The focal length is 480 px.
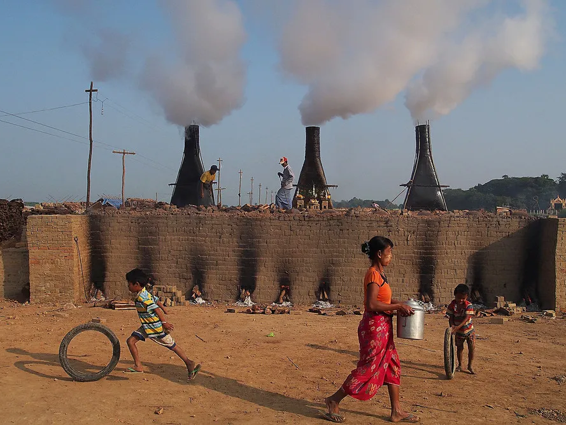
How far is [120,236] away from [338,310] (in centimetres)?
519

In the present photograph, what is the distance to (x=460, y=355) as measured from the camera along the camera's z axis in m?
5.80

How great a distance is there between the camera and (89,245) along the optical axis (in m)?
10.9

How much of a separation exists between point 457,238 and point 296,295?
3718 millimetres

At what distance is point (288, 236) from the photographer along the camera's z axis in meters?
10.5

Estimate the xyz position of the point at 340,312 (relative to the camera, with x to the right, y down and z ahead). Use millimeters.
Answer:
(1172, 2043, 9688)

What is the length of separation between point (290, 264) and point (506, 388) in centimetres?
578

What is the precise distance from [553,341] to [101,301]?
8.89 m

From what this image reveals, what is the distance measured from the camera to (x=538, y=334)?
8.05 metres

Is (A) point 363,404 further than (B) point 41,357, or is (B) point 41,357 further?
(B) point 41,357

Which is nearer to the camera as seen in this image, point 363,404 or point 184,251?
point 363,404

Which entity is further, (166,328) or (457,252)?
(457,252)

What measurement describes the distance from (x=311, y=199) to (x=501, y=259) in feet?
18.8

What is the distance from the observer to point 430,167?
14401mm

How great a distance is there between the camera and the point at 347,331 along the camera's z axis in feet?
26.5

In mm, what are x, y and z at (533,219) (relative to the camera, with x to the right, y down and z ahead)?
(5522, 155, 10348)

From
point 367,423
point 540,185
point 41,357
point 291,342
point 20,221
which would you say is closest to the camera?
point 367,423

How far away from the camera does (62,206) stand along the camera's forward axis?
1602 centimetres

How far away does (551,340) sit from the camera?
768 centimetres

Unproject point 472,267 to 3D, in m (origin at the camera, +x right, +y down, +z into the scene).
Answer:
(4.13, 1.21, 10.25)

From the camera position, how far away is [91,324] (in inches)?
213

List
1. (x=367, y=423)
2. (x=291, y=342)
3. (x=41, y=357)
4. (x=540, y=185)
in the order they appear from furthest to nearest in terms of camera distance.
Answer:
(x=540, y=185), (x=291, y=342), (x=41, y=357), (x=367, y=423)

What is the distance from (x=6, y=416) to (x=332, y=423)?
289 cm
